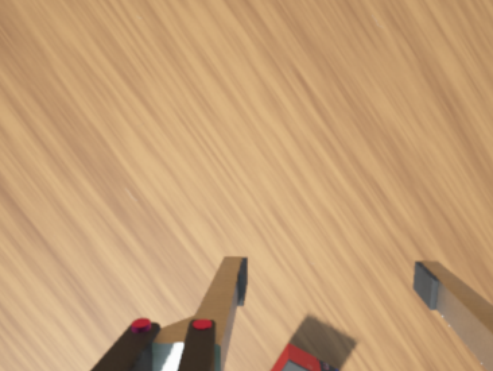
(1) Could you figure out which of point x=306, y=100 and point x=2, y=311 is farther away? Format: JSON
Solution: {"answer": "point x=2, y=311"}
(2) Range to point x=141, y=275 (meters)? Format: JSON
Solution: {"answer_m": 0.305}
(3) How far away does point x=173, y=312 sit from the point where this was shot (meters)? Format: JSON
Solution: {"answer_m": 0.308}
(4) Report the point-to-point distance between point x=141, y=275 and point x=306, y=100. Report lengths in meters. Format: JSON
Solution: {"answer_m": 0.179}
(5) What distance separates point x=176, y=192 from the camera (meters)? Format: JSON
Solution: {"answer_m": 0.292}
(6) Are the camera and point x=374, y=135 separated by more than 0.4 meters? Format: JSON
Solution: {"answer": false}
(7) Is point x=174, y=271 more than 0.2 meters from where the picture was taken? Format: JSON
Solution: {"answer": true}
